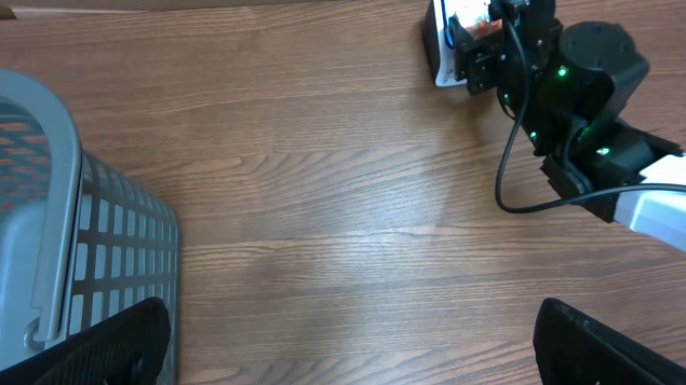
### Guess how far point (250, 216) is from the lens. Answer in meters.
Around 0.498 m

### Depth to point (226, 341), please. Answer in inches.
Around 18.2 in

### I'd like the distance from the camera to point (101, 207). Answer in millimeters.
Around 276 mm

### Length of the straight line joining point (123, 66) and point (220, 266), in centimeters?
Around 35.0 cm

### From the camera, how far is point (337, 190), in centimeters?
Around 50.7 cm

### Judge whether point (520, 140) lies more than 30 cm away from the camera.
Yes

